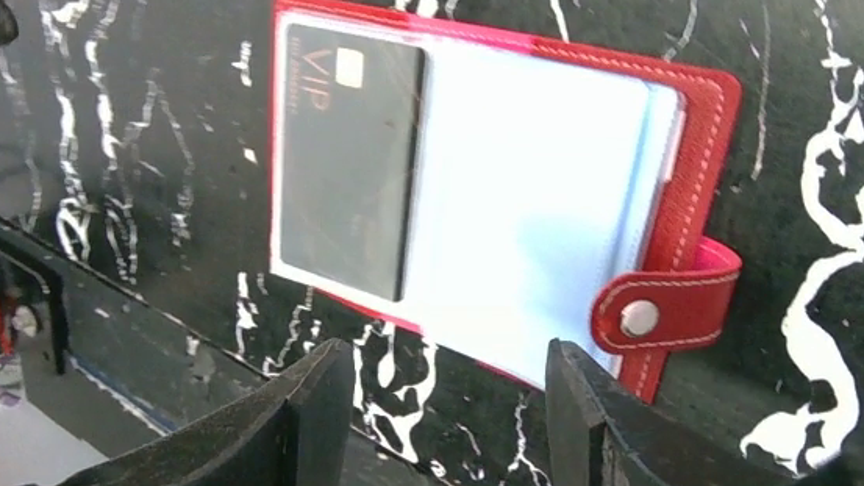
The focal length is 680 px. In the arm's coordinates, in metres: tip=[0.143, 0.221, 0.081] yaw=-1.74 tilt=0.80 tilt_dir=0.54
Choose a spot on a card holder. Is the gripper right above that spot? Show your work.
Card holder: pixel (496, 175)
Where the gripper would land: (561, 288)
Gap right in the picture: about -0.021 m
Gap up in the picture: about 0.031 m
Picture right, in the arm's axes = (cos(yaw), sin(yaw)) = (cos(-1.74), sin(-1.74)) = (-0.168, -0.986)
Picture up, in the arm's axes = (-sin(yaw), cos(yaw)) = (0.986, -0.168)
Move = gap right * picture right + gap up * picture up = -0.021 * (-0.168, -0.986) + 0.031 * (0.986, -0.168) = (0.034, 0.015) m
New position = tip + move = (0.143, 0.221) + (0.034, 0.015) = (0.177, 0.236) m
Length of the move = sqrt(0.034^2 + 0.015^2) = 0.037 m
Lined up (within 0.02 m)? 0.037 >= 0.02, so no
